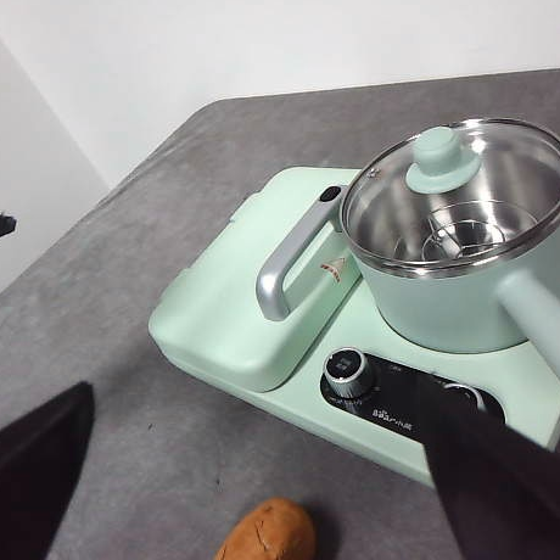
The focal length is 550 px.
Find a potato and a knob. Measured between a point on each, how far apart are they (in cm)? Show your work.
Potato: at (278, 530), depth ≈ 37.1 cm
Knob: at (348, 371), depth ≈ 40.1 cm
Difference across the image ≈ 11.4 cm
Depth difference = 40.1 - 37.1 = 3.0 cm
Total distance = √(difference across the image² + depth difference²) = √(11.4² + 3.0²) = 11.8 cm
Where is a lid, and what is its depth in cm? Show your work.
Location: (465, 195)
Edges: (435, 128), (481, 265)
Size in the image = √((481 - 435)² + (265 - 128)²) = 145 px
Real size ≈ 9.6 cm
Distance from the camera = focal length · real size / size in the image = 550 · 9.6 / 145 = 36.4 cm
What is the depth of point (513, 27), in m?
0.705
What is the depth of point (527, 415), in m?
0.343
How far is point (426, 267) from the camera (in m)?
0.347
